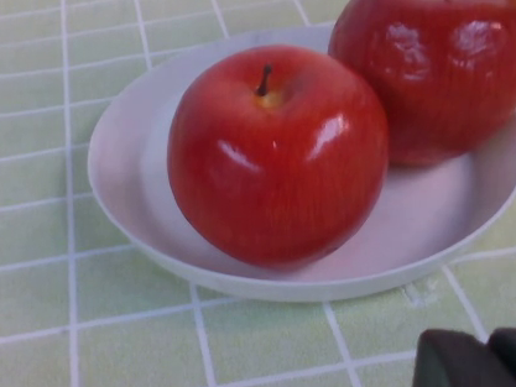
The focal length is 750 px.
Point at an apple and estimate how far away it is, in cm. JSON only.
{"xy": [279, 142], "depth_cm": 24.4}
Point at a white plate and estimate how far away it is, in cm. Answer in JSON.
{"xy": [434, 210], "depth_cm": 30.9}
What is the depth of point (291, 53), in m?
0.27
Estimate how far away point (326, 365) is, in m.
0.26
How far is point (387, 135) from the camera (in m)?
0.27
